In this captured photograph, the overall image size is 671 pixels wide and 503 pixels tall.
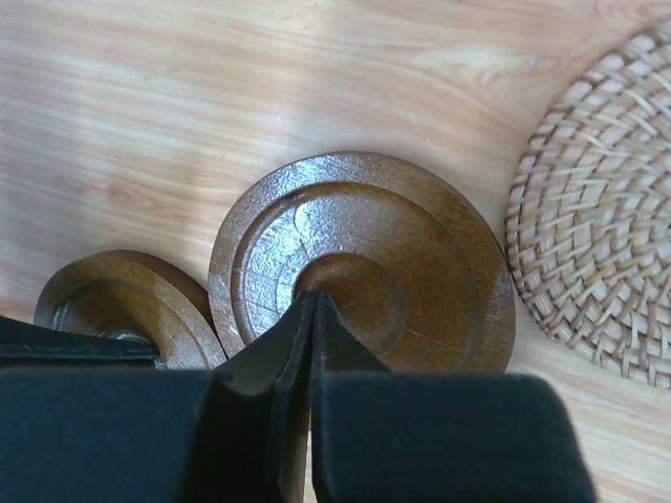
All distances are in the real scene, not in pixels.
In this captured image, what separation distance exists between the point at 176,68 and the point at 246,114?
32 mm

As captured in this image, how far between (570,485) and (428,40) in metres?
0.123

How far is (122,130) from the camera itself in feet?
0.531

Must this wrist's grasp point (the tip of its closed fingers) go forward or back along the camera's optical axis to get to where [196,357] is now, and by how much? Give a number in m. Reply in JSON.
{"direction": "forward", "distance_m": 0.022}

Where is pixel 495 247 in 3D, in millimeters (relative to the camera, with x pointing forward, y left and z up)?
(125, -50, 0)

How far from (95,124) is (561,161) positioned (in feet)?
0.561

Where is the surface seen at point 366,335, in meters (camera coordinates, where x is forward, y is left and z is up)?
(0.146, -0.012, -0.031)

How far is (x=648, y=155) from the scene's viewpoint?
0.109m

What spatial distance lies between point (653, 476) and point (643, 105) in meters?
0.122

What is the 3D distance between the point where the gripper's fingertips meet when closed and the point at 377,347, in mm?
28

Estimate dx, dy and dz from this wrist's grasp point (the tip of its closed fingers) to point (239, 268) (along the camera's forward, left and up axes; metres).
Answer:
(0.005, 0.029, 0.012)

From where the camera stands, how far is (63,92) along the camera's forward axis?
0.165 metres

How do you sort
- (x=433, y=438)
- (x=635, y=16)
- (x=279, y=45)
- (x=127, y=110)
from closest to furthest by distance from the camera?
(x=433, y=438), (x=635, y=16), (x=279, y=45), (x=127, y=110)

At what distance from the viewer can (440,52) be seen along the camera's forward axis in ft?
0.398

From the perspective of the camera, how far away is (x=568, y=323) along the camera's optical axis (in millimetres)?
128

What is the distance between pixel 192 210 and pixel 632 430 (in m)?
0.176

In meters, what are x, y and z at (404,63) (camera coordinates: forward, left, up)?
(0.125, -0.022, 0.057)

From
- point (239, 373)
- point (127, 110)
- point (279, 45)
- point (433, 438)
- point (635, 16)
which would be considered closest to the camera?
point (433, 438)

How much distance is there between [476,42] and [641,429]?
136 millimetres

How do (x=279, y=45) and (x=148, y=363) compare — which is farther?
(x=148, y=363)

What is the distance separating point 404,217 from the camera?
0.130 metres

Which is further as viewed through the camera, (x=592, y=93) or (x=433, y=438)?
(x=592, y=93)

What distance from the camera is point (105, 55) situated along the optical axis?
6.10 inches

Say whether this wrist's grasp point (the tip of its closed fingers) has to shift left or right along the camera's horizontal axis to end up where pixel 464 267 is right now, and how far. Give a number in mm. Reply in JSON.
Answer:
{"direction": "right", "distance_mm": 48}

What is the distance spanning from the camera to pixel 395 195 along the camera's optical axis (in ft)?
0.424

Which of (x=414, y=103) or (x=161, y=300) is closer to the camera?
(x=414, y=103)

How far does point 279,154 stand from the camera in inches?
5.72
